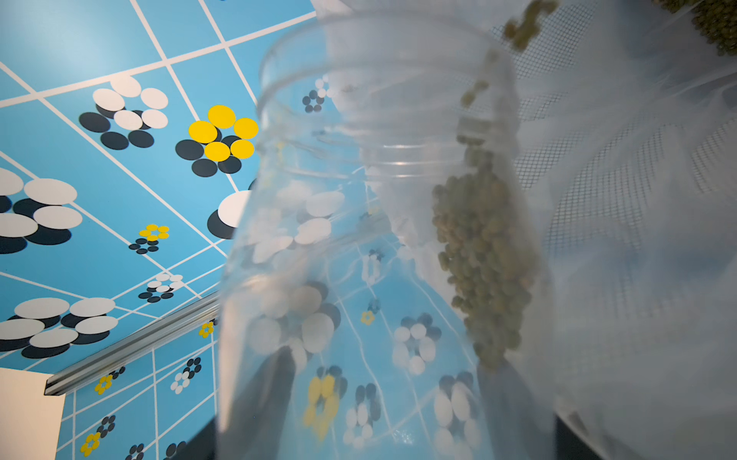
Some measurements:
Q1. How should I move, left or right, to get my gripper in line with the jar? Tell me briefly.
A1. From what I can see, left.

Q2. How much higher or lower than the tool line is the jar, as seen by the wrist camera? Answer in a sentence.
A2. Go 1.3 centimeters down.

